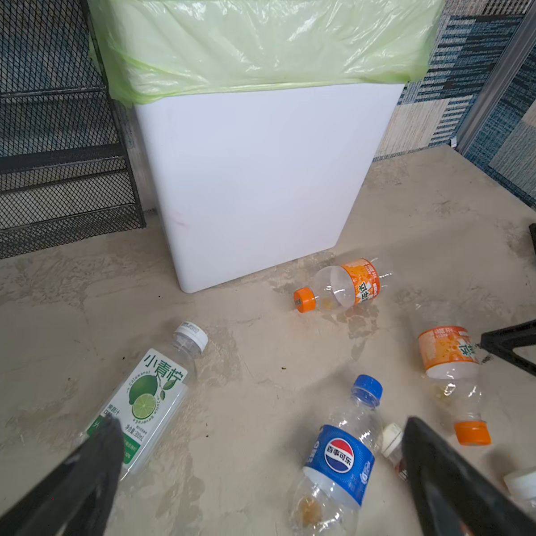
tool tip to the lime-label bottle located at (147, 394) along axis (centimetres) = 15.9
fingertip-to-lime-label bottle located at (147, 394) lateral offset (centimetres; use signs: + is left) = 11.7
